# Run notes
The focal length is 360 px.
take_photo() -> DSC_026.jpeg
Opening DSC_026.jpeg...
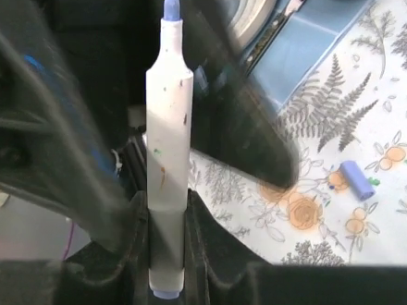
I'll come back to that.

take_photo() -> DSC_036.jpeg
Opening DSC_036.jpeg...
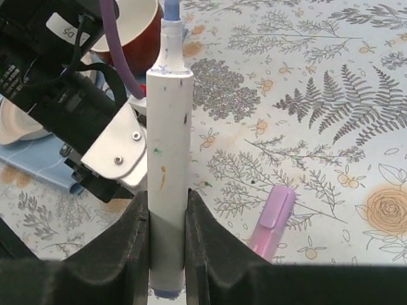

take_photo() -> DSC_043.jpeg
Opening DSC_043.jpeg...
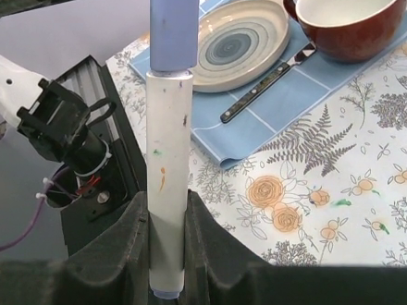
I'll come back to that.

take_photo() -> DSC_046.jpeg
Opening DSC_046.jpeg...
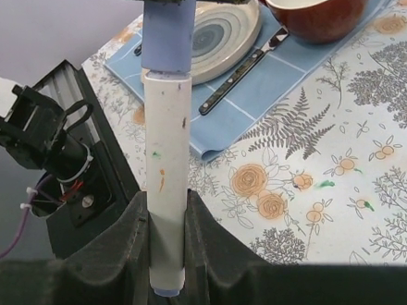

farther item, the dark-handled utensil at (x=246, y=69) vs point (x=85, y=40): point (x=85, y=40)
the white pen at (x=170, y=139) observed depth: 10.5 cm
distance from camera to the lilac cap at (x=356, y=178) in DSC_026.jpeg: 28.4 cm
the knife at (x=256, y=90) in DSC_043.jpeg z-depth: 48.6 cm
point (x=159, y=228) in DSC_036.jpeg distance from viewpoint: 11.9 cm
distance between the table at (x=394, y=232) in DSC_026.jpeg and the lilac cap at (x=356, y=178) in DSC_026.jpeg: 4.5 cm
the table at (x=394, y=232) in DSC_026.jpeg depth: 26.0 cm
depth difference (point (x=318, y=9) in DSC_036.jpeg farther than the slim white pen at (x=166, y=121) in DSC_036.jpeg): 37.2 cm
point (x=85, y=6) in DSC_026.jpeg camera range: 11.4 cm
